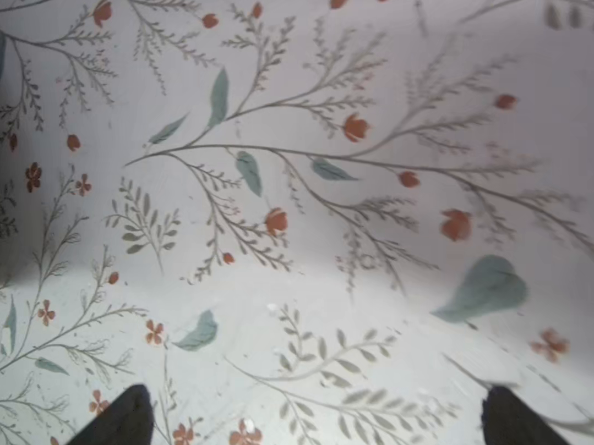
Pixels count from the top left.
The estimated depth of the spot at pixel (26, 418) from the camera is 9.5 inches.
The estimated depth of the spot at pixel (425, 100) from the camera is 5.8 inches.
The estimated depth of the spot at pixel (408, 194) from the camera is 5.9 inches.
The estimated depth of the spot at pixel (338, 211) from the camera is 6.4 inches.
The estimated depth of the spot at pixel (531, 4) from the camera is 5.2 inches.
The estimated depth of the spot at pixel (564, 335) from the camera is 5.0 inches.
